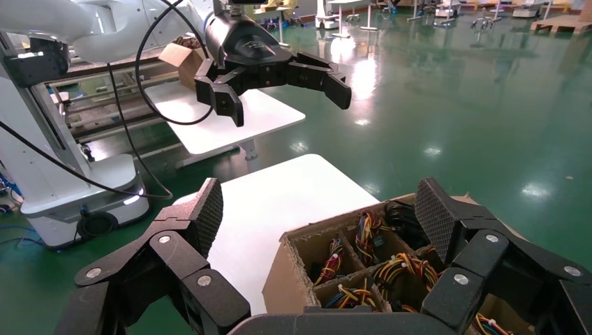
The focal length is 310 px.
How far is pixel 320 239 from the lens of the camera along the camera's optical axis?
497 mm

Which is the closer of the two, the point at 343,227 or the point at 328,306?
the point at 328,306

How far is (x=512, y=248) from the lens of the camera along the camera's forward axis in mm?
98

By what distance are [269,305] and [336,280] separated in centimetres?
14.4

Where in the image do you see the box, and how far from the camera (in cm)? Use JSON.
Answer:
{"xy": [279, 286], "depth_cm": 46.7}

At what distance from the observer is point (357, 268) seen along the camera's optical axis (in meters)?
0.445

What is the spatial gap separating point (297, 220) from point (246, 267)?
0.683 ft

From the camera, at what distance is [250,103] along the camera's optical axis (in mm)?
1693

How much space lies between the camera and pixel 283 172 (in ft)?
3.510

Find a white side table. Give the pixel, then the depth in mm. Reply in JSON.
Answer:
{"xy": [279, 202], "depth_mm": 936}

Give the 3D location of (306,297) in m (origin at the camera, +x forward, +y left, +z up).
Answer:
(0.391, -0.011, -0.163)

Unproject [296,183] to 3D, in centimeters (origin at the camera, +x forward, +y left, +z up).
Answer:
(100.7, 0.7, -4.3)

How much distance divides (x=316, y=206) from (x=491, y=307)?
0.549m

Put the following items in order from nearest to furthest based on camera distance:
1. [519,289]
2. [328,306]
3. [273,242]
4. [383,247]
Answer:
[519,289] < [328,306] < [383,247] < [273,242]

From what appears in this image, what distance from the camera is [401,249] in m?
0.470

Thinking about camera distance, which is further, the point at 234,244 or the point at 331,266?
the point at 234,244

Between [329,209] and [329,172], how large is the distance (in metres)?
0.192

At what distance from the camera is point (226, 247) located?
0.780 m

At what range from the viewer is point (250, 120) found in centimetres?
151.7
